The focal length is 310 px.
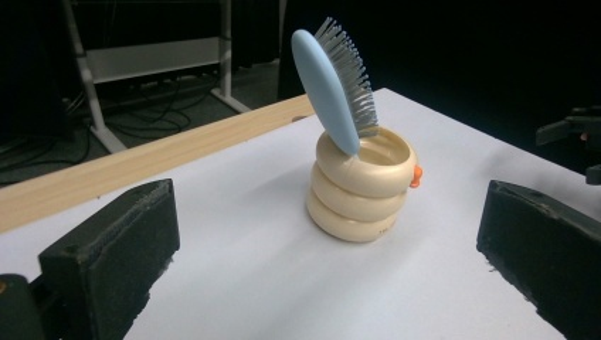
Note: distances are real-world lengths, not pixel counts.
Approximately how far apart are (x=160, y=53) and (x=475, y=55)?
1395 millimetres

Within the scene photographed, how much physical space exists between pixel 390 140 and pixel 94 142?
1.552 m

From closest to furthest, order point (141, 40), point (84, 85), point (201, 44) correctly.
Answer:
point (84, 85), point (141, 40), point (201, 44)

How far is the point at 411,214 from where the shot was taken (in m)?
0.380

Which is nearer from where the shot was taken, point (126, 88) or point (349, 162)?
point (349, 162)

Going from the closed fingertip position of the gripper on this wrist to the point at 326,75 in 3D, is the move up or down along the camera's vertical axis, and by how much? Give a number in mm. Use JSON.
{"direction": "up", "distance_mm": 71}

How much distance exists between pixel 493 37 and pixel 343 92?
3.281 feet

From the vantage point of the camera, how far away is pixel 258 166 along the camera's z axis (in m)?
0.410

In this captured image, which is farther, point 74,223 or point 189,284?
point 74,223

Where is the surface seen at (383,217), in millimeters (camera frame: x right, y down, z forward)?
(82, 47, 305)

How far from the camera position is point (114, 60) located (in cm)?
140.1

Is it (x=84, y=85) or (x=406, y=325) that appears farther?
(x=84, y=85)

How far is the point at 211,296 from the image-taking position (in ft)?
0.850

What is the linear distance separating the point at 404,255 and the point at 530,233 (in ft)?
0.887

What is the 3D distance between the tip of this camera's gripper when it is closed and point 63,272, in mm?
80

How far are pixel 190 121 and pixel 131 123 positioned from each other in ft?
0.964

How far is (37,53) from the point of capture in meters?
1.038

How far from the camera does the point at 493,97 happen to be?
3.289 feet

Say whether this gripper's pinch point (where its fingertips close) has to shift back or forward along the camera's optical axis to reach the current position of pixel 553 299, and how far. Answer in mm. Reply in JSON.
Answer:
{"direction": "back", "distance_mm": 45}

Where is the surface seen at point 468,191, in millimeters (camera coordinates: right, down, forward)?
(239, 31, 437)

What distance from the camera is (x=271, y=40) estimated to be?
2.406 metres

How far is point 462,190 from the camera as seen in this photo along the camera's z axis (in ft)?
1.441

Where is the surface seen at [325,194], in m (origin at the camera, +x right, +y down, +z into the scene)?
(0.024, 0.024, 0.306)

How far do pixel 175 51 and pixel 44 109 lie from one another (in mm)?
656

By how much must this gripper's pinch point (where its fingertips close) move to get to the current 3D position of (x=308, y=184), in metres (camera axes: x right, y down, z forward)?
(0.000, 0.011, 0.282)

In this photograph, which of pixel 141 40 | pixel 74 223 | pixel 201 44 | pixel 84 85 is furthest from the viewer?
pixel 201 44

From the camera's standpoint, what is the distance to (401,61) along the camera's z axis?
121.0cm
